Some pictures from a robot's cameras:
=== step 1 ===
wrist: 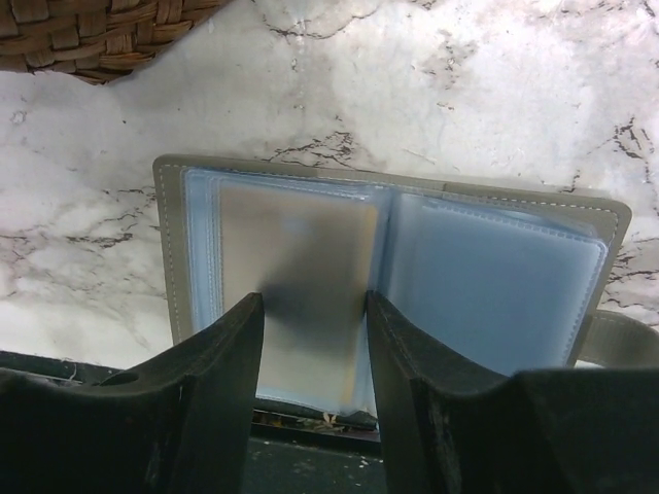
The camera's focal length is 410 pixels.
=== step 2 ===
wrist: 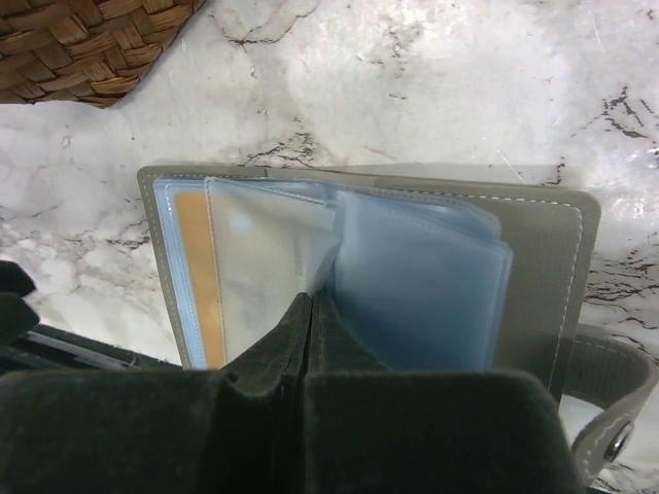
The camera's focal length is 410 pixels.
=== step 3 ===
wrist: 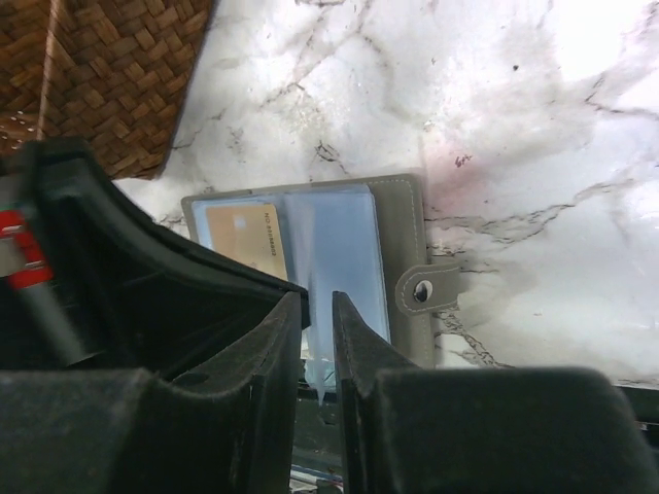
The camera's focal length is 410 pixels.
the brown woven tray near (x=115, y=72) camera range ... 20.3cm
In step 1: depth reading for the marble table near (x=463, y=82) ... 12.4cm
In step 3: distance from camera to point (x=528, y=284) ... 17.9cm
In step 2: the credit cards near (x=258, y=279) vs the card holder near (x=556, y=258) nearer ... the card holder
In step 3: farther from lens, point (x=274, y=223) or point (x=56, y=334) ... point (x=274, y=223)
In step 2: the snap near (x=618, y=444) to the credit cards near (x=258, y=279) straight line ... 12.8cm
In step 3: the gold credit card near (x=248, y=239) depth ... 23.8cm
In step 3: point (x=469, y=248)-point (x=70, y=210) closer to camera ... point (x=70, y=210)
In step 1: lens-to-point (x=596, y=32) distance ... 11.4cm
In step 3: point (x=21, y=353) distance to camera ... 10.4cm
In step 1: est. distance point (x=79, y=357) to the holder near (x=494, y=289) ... 19.1cm
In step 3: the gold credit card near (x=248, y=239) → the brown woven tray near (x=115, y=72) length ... 11.0cm
